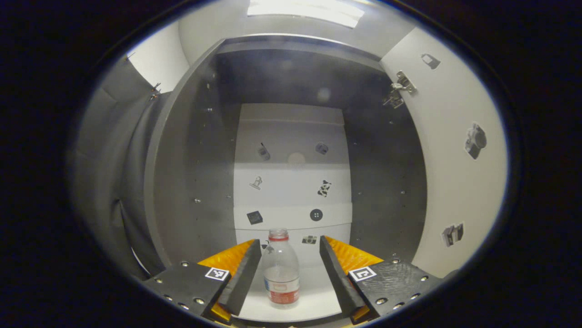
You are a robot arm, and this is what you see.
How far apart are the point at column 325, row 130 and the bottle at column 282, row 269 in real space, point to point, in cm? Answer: Approximately 45.7 centimetres
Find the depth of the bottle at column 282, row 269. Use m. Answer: Approximately 0.170 metres
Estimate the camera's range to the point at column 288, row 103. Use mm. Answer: Approximately 474 millimetres
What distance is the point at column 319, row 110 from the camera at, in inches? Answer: Approximately 19.2 inches
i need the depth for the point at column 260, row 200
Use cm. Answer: Approximately 39.4 centimetres
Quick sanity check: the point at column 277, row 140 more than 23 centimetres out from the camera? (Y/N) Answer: Y
